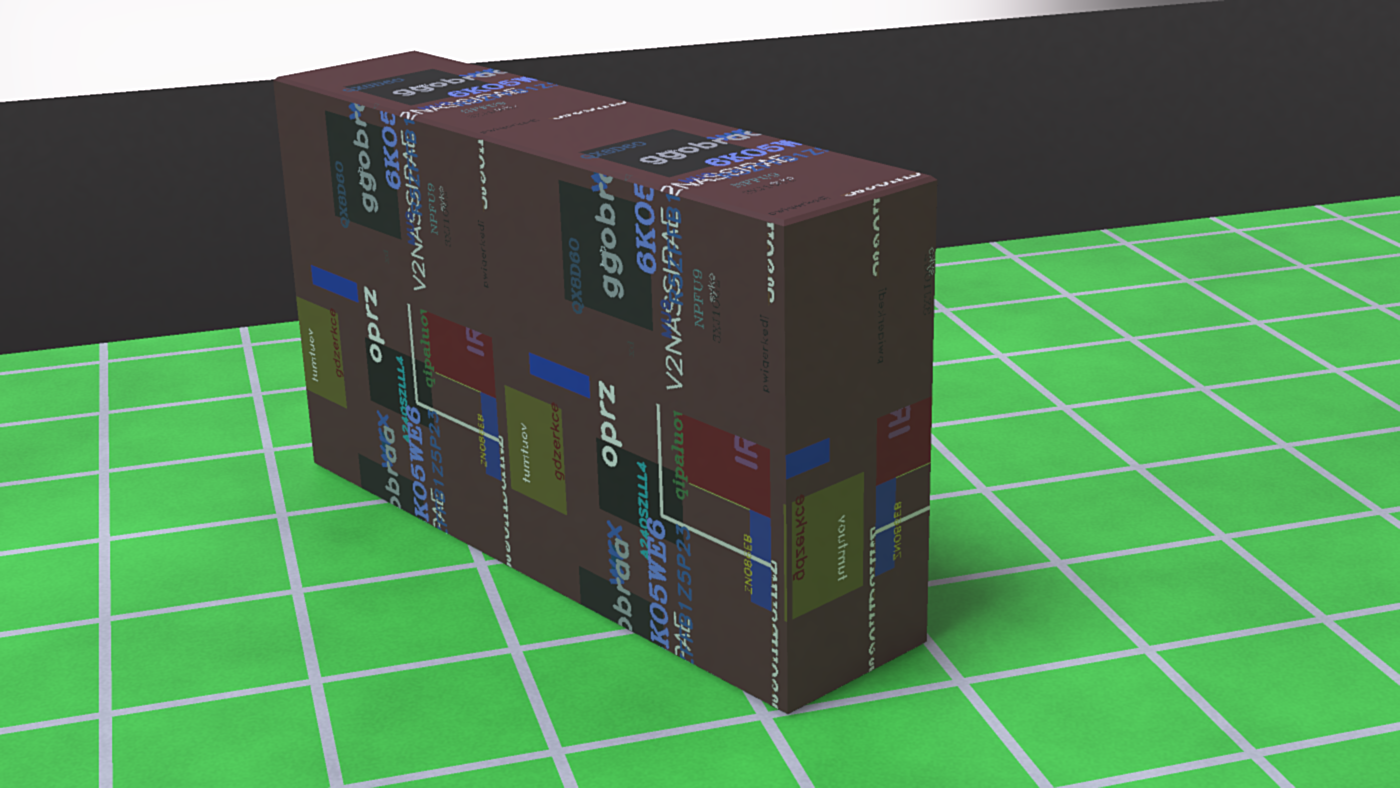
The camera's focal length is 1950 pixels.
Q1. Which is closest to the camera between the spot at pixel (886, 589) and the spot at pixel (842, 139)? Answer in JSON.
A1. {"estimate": "spot at pixel (886, 589)"}

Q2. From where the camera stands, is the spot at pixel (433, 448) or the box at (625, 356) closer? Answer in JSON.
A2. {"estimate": "box at (625, 356)"}

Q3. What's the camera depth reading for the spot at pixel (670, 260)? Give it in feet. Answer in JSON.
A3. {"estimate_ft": 1}

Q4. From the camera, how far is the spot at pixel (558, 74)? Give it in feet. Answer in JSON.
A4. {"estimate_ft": 15}

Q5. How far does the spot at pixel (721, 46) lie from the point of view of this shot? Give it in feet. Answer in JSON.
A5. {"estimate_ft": 16}

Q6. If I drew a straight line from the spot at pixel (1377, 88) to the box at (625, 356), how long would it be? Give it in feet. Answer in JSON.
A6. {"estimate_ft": 14}

